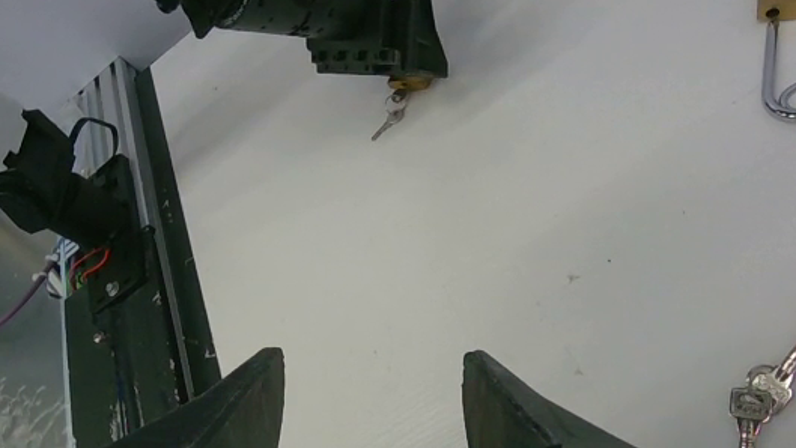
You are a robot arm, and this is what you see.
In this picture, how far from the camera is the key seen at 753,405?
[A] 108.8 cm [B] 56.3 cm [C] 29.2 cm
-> [C] 29.2 cm
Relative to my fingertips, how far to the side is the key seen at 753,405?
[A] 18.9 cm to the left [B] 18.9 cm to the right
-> [B] 18.9 cm to the right
